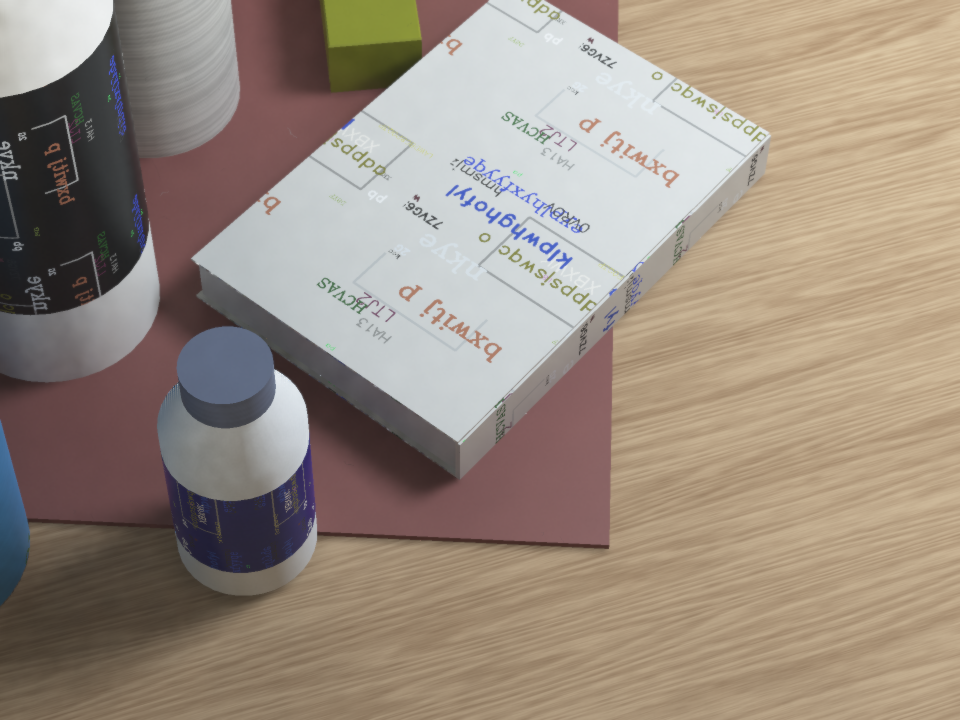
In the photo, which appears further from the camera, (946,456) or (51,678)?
(946,456)

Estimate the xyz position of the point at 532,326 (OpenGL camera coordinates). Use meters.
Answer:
(0.019, 0.012, -0.830)

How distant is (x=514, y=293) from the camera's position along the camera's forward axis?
2.751ft

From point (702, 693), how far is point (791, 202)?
0.715ft

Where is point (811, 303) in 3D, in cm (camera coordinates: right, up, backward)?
(12.4, 2.1, -86.9)

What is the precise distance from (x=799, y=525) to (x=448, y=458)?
125 mm

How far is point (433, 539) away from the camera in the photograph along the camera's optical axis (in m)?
0.805

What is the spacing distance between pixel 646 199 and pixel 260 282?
0.147 metres

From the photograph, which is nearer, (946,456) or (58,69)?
(58,69)

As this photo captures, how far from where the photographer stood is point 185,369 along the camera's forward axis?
28.42 inches

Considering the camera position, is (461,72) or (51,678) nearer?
(51,678)

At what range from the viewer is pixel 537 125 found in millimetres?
887

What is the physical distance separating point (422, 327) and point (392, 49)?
0.450ft

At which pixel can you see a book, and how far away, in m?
(481, 225), 0.857 m

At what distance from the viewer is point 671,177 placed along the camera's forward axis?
87.2 cm

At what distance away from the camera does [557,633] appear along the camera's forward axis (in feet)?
2.575

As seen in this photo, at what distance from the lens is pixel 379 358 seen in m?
0.821

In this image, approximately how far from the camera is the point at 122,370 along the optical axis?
84.5 centimetres
